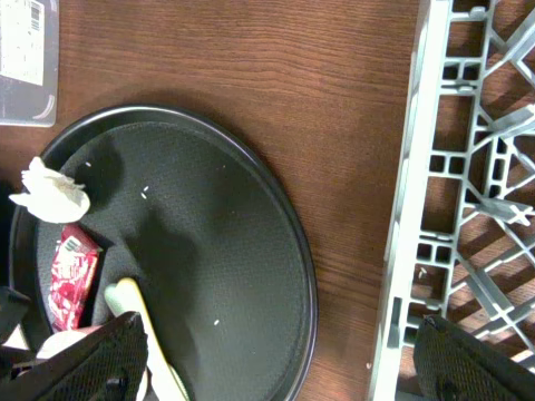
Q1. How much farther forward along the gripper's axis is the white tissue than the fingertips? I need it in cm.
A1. Approximately 25.3 cm.

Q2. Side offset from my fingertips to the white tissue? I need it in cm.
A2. 22.6 cm left.

